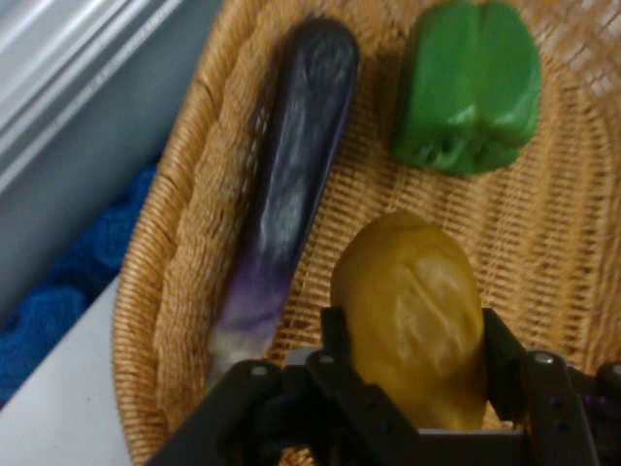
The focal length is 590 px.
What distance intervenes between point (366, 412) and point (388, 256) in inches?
2.69

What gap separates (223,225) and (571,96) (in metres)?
0.212

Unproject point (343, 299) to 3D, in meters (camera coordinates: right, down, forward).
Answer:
(0.010, 0.021, 0.181)

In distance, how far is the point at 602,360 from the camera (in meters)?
0.301

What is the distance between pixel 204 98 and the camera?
285 mm

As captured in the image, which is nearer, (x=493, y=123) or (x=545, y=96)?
(x=493, y=123)

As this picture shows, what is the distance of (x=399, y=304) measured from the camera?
164 millimetres

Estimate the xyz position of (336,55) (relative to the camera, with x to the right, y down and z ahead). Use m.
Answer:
(0.013, -0.088, 0.294)

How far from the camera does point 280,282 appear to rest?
0.909 feet

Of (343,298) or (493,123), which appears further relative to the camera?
(493,123)

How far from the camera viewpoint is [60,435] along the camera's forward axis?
0.289 meters

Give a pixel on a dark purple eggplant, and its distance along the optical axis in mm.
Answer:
(291, 184), 282 mm

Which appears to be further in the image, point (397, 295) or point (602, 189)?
point (602, 189)

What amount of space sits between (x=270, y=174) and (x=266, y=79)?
62 mm

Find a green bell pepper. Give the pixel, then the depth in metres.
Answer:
[471,87], 0.277 metres

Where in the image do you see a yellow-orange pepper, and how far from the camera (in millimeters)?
(416, 316), 163 millimeters

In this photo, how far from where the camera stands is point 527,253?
317mm

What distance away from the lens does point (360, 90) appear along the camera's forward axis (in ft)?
1.084

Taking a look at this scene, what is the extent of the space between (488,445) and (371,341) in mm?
56

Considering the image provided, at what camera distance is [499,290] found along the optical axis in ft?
1.023
